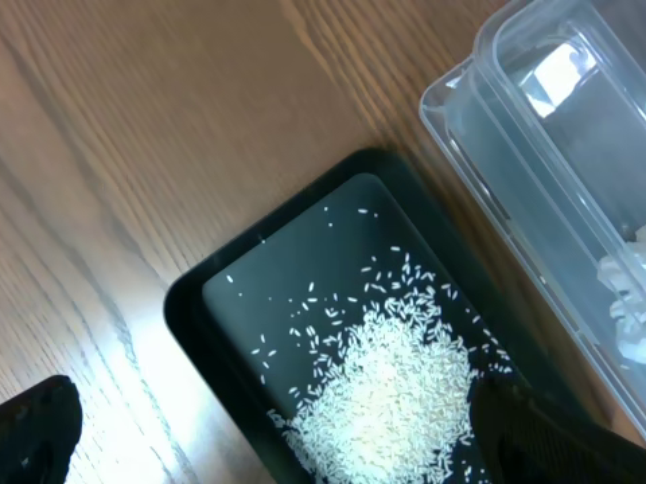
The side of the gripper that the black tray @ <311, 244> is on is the right.
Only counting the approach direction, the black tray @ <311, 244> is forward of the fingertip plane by 22 centimetres.
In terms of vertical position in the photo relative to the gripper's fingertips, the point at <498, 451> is further down.
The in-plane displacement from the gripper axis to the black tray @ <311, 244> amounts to 3 centimetres to the right and 7 centimetres down.
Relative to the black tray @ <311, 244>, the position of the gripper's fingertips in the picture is lower.
